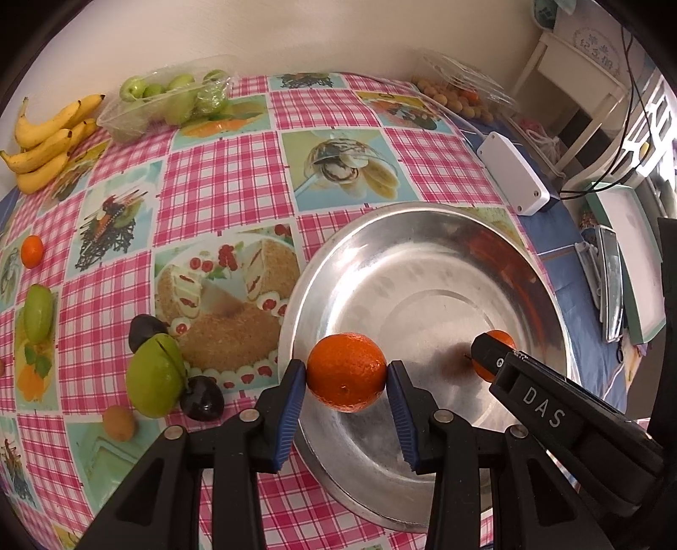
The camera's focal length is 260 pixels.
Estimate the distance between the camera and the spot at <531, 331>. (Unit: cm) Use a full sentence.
The distance between the lens and the spot at <531, 331> is 18.9 centimeters.

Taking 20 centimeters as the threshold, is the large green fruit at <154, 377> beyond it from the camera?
no

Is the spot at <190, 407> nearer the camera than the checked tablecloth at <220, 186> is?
yes

